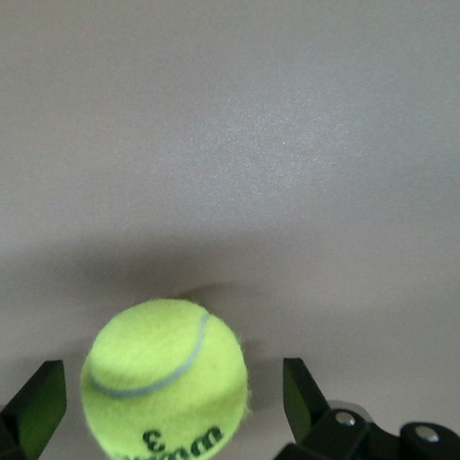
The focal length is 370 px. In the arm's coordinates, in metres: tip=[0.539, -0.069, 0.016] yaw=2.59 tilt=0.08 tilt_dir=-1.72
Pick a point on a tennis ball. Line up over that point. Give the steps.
Tennis ball: pixel (165, 382)
Where the gripper would land: (174, 366)
Offset right in the image ≈ 0.001 m
Offset up in the image ≈ 0.009 m (measured in the arm's xy plane; from this camera angle, the point appears below the landing spot)
Image right, in the arm's axes = (cos(yaw), sin(yaw)) = (cos(2.59), sin(2.59)) = (-0.852, 0.524)
Image up, in the arm's axes = (-sin(yaw), cos(yaw)) = (-0.524, -0.852)
Move = offset right * image right + offset up * image up = 0.001 * (-0.852, 0.524) + 0.009 * (-0.524, -0.852) = (-0.006, -0.007) m
Target = tip + move = (0.539, -0.069) + (-0.006, -0.007) = (0.533, -0.076) m
Distance to move = sqrt((-0.006)^2 + (-0.007)^2) = 0.009 m
Already lined up (within 0.02 m)? 0.009 < 0.02, so yes
